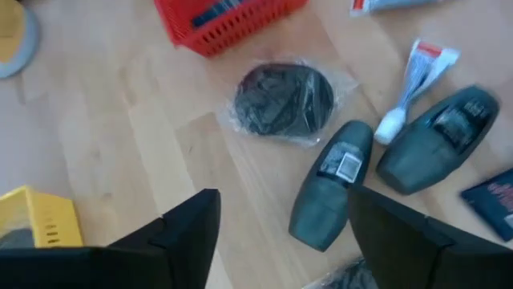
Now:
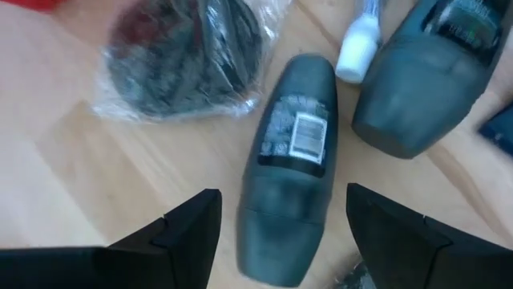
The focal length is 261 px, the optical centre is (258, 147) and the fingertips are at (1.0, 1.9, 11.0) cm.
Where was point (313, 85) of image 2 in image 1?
[358, 139]
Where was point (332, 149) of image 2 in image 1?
[361, 178]
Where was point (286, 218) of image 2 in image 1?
[326, 207]
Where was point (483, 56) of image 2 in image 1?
[458, 148]
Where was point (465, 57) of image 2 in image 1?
[446, 146]
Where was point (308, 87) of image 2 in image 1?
[355, 140]
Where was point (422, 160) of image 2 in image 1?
[416, 200]
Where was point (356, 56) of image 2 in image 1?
[387, 129]
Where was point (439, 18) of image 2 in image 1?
[437, 120]
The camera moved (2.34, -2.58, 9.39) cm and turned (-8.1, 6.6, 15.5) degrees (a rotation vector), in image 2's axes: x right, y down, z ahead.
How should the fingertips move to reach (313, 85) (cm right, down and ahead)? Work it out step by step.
In image 1: (358, 139)
Lens distortion: small
Without the rotation = (358, 139) rotated by (8.1, -6.6, -15.5) degrees = (316, 81)
Parallax in y = 81 − 85 = -4 px, too small to triangulate
Depth by eye ≈ 12.9 cm
Right of the camera = (x − centre x) × depth ÷ focal length = (313 − 258) × 12.9 ÷ 261 = 2.7 cm
Down from the camera = (y − centre y) × depth ÷ focal length = (85 − 147) × 12.9 ÷ 261 = -3.1 cm
Offset = (right, down, depth) − fingertips = (2.7, -3.1, 12.9) − (1.0, 1.9, 11.0) = (1.7, -5.0, 1.9) cm
Between the fingers? no
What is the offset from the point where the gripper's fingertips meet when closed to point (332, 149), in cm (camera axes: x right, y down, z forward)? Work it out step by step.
In image 1: (361, 178)
Lens distortion: small
Without the rotation = (361, 178) rotated by (8.1, -6.6, -15.5) degrees = (327, 117)
Parallax in y = 117 − 149 = -32 px
Pixels from centre = 117 − 147 = -30 px
Depth = (focal length × move down − pixels from centre × move ahead) ÷ parallax = (261 × (-2.58) − (-30) × 9.39) ÷ (-32) = (-673.38 − (-281.7)) ÷ (-32) = -391.68 ÷ (-32) = 12.2 cm
Right of the camera = (x − centre x) × depth ÷ focal length = (332 − 258) × 12.2 ÷ 261 = 3.5 cm
Down from the camera = (y − centre y) × depth ÷ focal length = (149 − 147) × 12.2 ÷ 261 = 0.1 cm
Offset = (right, down, depth) − fingertips = (3.5, 0.1, 12.2) − (1.0, 1.9, 11.0) = (2.5, -1.8, 1.2) cm
Between the fingers? no
